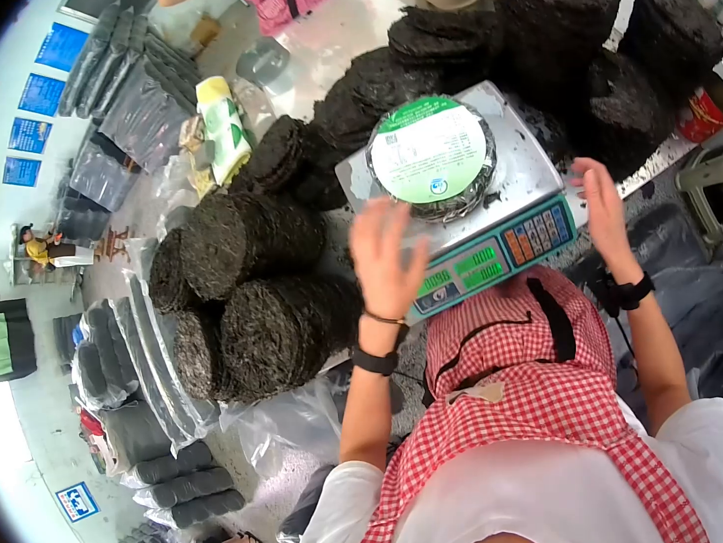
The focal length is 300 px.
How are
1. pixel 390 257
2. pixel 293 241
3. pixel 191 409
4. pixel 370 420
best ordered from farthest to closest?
pixel 191 409 → pixel 293 241 → pixel 370 420 → pixel 390 257

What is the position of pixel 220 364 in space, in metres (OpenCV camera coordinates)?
(-0.298, 0.189, 0.560)

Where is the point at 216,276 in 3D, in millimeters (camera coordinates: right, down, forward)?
(-276, 8, 530)

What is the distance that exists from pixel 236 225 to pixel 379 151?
288mm

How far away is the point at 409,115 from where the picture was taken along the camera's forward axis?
385 millimetres

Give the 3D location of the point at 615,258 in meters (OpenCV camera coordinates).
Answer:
(0.300, -0.017, 0.268)

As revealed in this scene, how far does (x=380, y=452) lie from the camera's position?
1.231ft

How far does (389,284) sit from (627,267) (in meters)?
0.296

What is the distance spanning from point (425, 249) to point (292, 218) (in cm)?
41.5

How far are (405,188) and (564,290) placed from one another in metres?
0.381

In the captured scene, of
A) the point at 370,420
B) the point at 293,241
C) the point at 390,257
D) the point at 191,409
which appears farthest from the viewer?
the point at 191,409

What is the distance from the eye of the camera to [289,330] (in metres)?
0.458

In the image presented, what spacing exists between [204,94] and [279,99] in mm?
378

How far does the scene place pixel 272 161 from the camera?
0.696m

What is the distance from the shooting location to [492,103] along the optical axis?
41.3 centimetres

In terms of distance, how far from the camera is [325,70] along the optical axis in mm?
1595

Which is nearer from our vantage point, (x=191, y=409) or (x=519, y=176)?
(x=519, y=176)

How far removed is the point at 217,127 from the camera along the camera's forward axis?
3.176ft

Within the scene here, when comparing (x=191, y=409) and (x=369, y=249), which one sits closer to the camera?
(x=369, y=249)

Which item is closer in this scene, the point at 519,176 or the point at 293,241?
the point at 519,176

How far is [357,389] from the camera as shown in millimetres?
381

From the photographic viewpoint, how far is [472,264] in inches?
18.91

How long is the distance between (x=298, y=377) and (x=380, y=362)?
0.182 metres
